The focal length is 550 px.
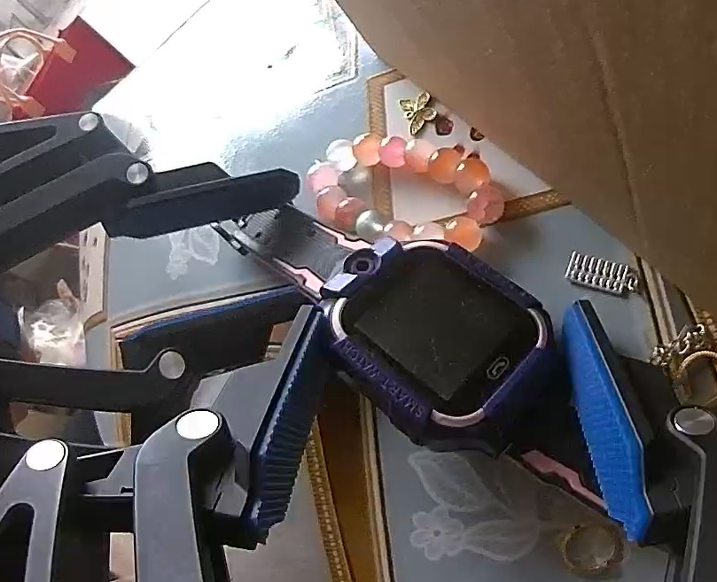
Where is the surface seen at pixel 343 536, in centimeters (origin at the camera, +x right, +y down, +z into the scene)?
(-0.8, 8.6, 17.8)

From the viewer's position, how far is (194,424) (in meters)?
0.085

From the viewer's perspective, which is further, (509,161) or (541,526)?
(509,161)

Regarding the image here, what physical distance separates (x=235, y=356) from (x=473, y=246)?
8.7cm

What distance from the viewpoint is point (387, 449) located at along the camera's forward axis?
0.587 ft

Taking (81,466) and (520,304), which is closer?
(81,466)

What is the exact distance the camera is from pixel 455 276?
0.132 meters

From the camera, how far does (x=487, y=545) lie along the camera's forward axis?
0.505 ft

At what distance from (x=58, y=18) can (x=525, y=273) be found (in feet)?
8.780

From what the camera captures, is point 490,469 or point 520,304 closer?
point 520,304

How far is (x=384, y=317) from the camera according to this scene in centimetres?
13.2

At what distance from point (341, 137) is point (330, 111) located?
0.69 inches

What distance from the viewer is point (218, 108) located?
28.1cm

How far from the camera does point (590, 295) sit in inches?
6.27

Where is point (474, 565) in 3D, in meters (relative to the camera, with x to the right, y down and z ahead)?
(0.032, 0.088, 0.154)

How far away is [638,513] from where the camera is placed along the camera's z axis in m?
0.067
